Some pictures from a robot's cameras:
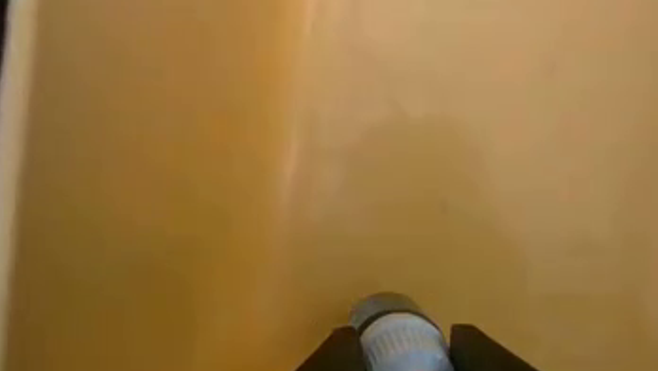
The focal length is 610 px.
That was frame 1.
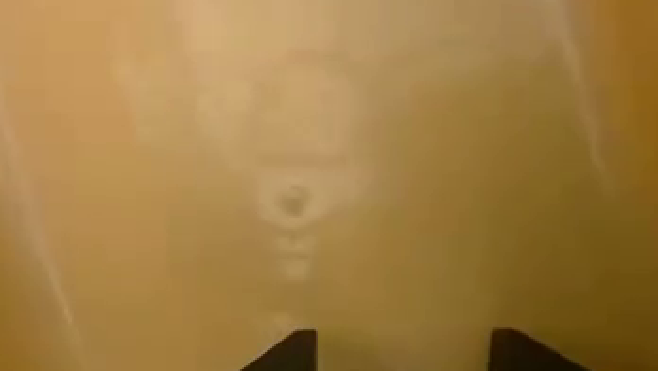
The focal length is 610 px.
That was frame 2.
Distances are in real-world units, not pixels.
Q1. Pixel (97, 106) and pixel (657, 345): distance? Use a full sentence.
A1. The distance separating pixel (97, 106) and pixel (657, 345) is roughly 110 mm.

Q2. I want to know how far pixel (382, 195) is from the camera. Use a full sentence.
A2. Pixel (382, 195) appears at a camera distance of 107 mm.

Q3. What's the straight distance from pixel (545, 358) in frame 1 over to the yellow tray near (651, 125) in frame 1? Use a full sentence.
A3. Going straight from pixel (545, 358) in frame 1 to the yellow tray near (651, 125) in frame 1 covers 56 mm.

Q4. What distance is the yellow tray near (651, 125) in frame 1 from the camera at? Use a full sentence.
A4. Looking through the camera, the yellow tray near (651, 125) in frame 1 is about 130 mm away.

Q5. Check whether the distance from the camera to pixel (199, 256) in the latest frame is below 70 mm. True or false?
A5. false

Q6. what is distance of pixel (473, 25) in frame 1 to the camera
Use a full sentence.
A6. Pixel (473, 25) in frame 1 sits 133 mm from the camera.

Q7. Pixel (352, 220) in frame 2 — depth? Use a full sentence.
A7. Relative to the camera, pixel (352, 220) in frame 2 sits at a depth of 109 mm.

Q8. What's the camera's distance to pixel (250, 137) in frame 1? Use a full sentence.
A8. Looking through the camera, pixel (250, 137) in frame 1 is about 132 mm away.

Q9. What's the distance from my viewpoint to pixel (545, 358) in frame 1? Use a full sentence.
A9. Looking through the camera, pixel (545, 358) in frame 1 is about 133 mm away.

